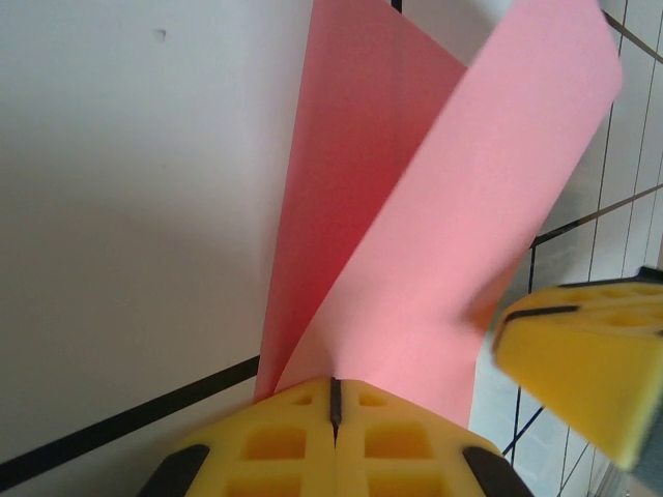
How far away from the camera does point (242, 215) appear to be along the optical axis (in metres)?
0.07

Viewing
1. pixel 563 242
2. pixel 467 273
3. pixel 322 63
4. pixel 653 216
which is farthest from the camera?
pixel 653 216

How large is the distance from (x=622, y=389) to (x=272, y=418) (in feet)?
0.28

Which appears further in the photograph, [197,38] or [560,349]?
[560,349]

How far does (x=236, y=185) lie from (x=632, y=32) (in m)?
0.28

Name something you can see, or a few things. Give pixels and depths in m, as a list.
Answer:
- sheet (414, 207): 0.104 m

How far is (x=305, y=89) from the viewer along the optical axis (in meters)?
0.08

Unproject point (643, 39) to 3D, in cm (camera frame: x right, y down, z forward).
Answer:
(19.6, -13.2, 25.4)

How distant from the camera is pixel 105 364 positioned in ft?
0.20

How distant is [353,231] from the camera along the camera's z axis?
3.69 inches

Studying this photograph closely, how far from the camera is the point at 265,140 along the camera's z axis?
0.07m

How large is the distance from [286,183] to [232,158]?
12 millimetres

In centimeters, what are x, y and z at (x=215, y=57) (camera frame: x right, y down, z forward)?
(-1.8, -3.1, 6.4)

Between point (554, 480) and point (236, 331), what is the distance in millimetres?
296

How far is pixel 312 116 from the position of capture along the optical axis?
0.08 metres

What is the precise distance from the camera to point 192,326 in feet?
0.23

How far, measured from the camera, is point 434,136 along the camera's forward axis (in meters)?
0.11

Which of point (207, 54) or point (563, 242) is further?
point (563, 242)
